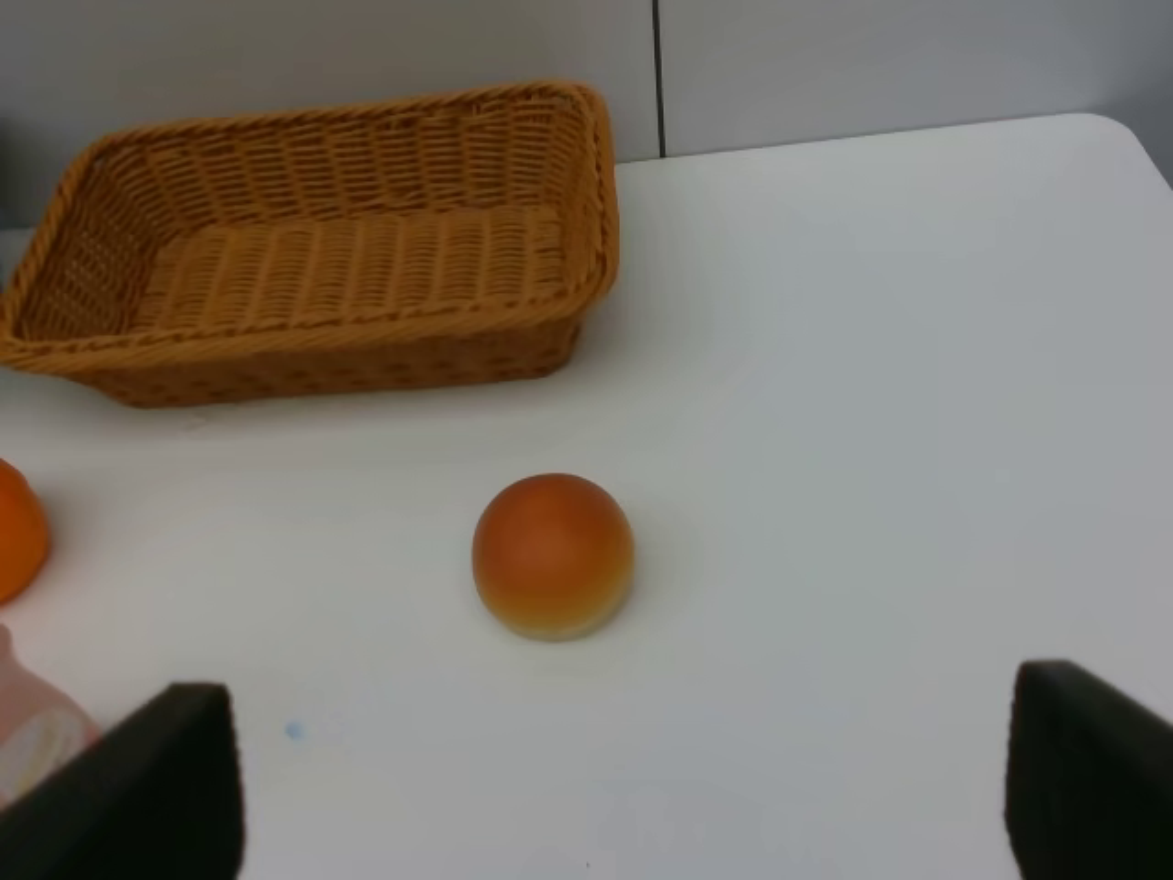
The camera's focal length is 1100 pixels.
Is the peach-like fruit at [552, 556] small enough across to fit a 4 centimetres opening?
no
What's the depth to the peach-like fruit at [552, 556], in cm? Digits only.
41.6
